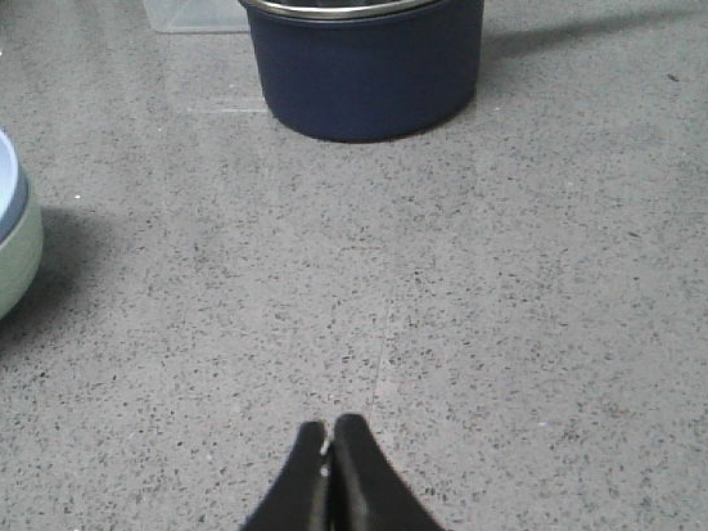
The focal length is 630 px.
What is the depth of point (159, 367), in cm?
31.1
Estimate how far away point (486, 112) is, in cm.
43.8
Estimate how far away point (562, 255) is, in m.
0.335
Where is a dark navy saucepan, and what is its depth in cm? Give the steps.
Location: (352, 70)
Endpoints: (258, 70), (477, 70)
Size in the image = 477 − 258 = 219 px
Actual size ≈ 14.8 cm
Depth = focal length × actual size ÷ size in the image = 630 × 14.8 ÷ 219 = 42.6 cm
